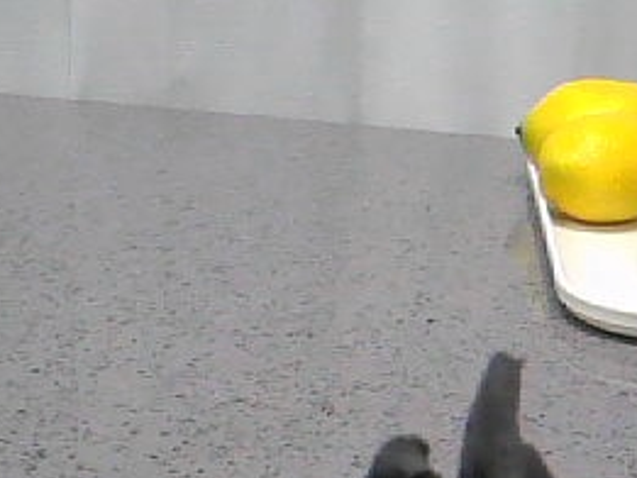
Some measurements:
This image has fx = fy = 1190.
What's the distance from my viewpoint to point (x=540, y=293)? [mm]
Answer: The camera is 499mm from point (x=540, y=293).
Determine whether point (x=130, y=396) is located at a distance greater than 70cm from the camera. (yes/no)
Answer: No.
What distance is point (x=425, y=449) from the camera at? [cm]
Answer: Roughly 33.9cm.
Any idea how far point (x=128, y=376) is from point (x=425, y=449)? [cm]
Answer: Just about 11.5cm.
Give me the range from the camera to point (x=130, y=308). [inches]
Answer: It's about 18.2in away.
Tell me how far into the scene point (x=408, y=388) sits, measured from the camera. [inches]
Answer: Maybe 15.8in.
